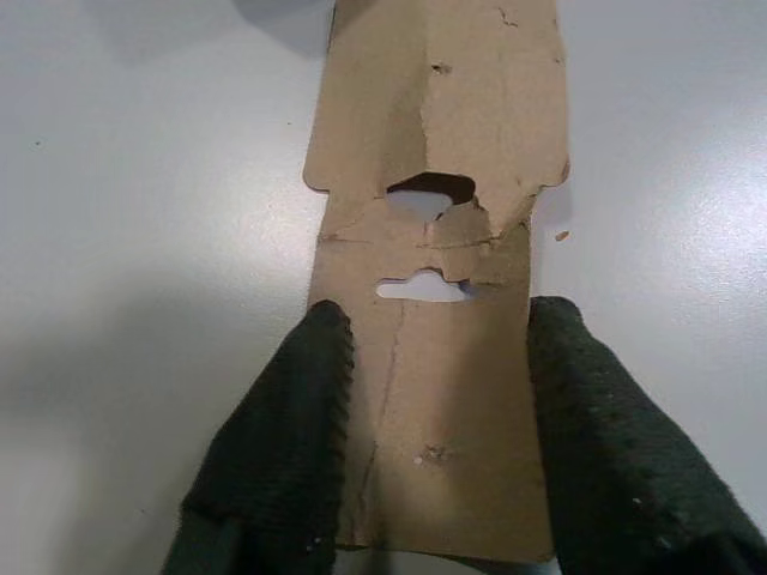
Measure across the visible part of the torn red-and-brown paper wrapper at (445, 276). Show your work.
Real span ≈ 4.6 cm
Opposite edges: (314, 272), (527, 280)
Span in pixels = √((527 − 314)² + (280 − 272)²) = 213 px
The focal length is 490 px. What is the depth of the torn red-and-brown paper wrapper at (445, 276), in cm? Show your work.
Depth = focal length × real span / span in pixels = 490 × 4.6 / 213 = 10.6 cm
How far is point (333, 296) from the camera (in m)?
0.106
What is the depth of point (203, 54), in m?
0.129
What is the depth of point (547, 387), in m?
0.078
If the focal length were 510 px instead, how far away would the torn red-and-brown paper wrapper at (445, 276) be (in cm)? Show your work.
Depth = focal length × real span / span in pixels = 510 × 4.6 / 213 = 11.0 cm
